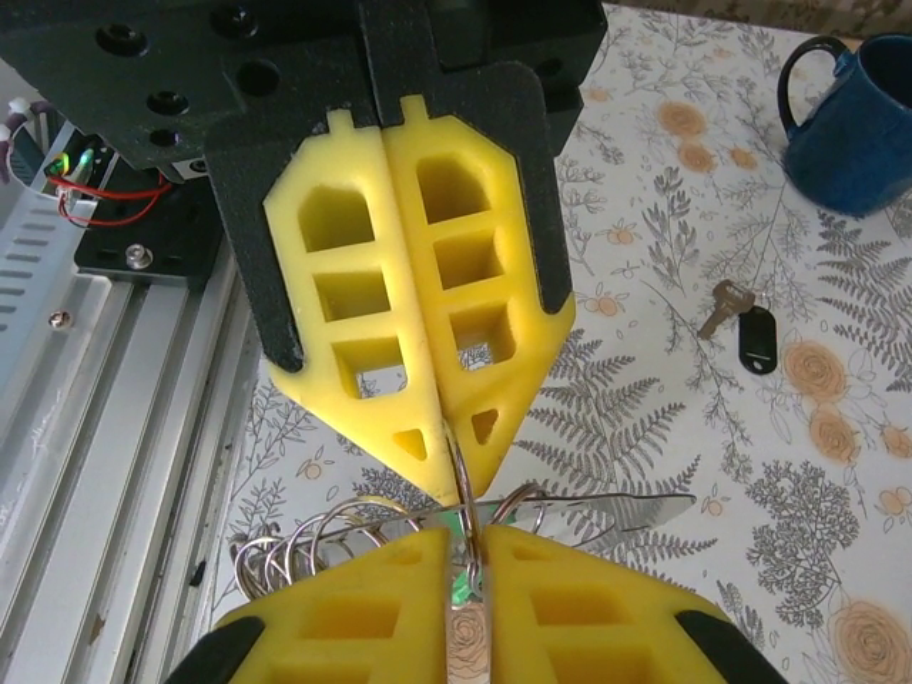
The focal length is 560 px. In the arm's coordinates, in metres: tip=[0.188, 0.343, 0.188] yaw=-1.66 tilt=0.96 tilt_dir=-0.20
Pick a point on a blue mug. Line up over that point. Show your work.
Blue mug: at (855, 128)
Spot straight below the gripper: (407, 616)
Gap right in the image: about 0.273 m
Gap up in the image: about 0.270 m
Image right, in the arm's axes = (cos(yaw), sin(yaw)) = (cos(-1.66), sin(-1.66)) = (-0.089, -0.996)
Image up, in the arm's axes = (-sin(yaw), cos(yaw)) = (0.996, -0.089)
Move = gap right * image right + gap up * image up = 0.273 * (-0.089, -0.996) + 0.270 * (0.996, -0.089) = (0.245, -0.296) m
New position = tip + move = (0.188, 0.343) + (0.245, -0.296) = (0.433, 0.047) m
Length of the move = sqrt(0.245^2 + (-0.296)^2) = 0.384 m
Lined up before the move (within 0.02 m)? 0.384 >= 0.02, so no
